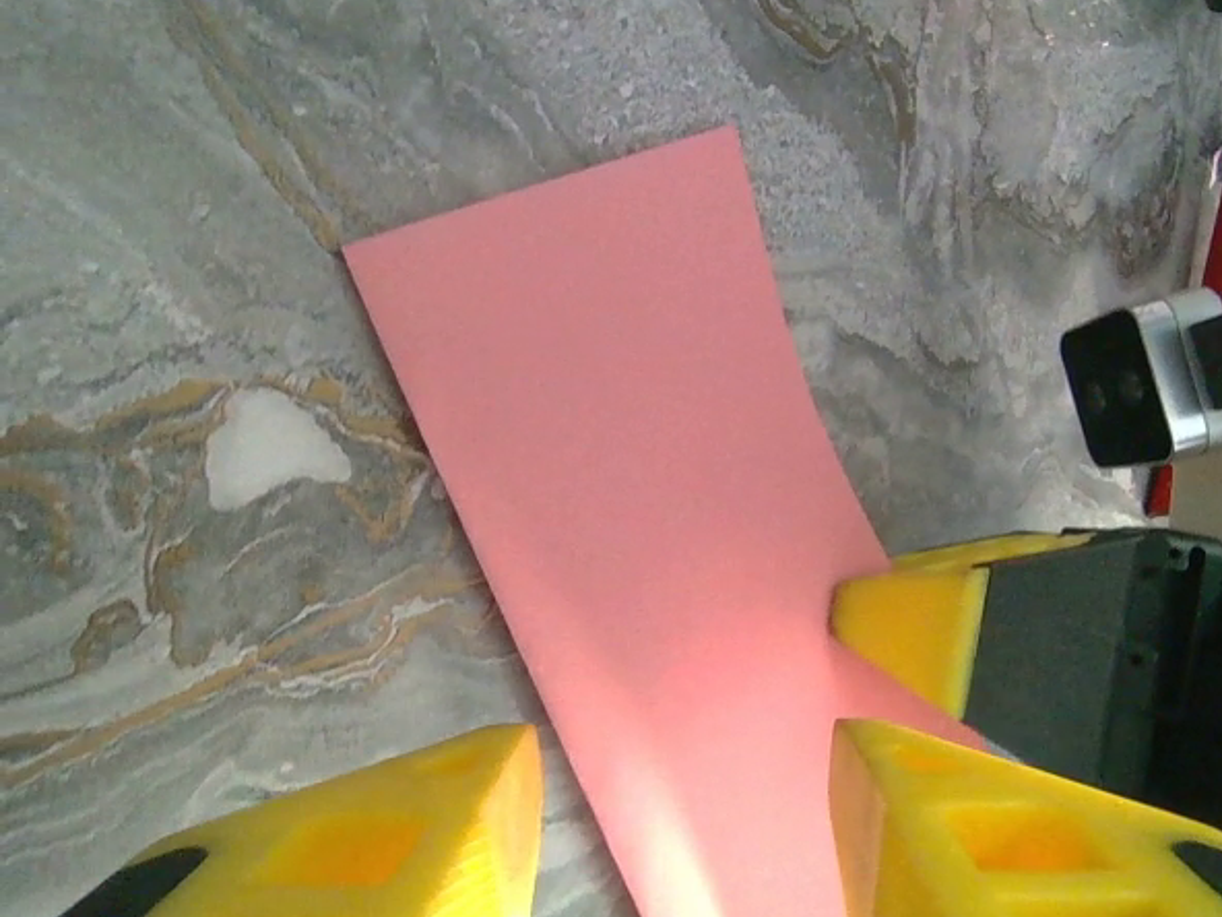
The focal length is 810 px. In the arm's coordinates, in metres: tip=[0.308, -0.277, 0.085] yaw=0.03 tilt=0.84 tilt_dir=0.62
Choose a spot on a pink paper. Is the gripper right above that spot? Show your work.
Pink paper: at (585, 335)
Where the gripper would land: (415, 652)
Error right in the picture: about 0.036 m
Error up in the picture: about 0.059 m
Picture right, in the arm's axes = (cos(yaw), sin(yaw)) = (cos(0.03), sin(0.03)) = (1.000, 0.030)
Picture up, in the arm's axes = (-sin(yaw), cos(yaw)) = (-0.030, 1.000)
Move = error right * picture right + error up * picture up = 0.036 * (1.000, 0.030) + 0.059 * (-0.030, 1.000) = (0.034, 0.060) m
Goal = tip + move = (0.308, -0.277) + (0.034, 0.060) = (0.342, -0.217) m
Distance to move = sqrt(0.034^2 + 0.060^2) = 0.069 m
Lined up (within 0.02 m)? 0.069 >= 0.02, so no
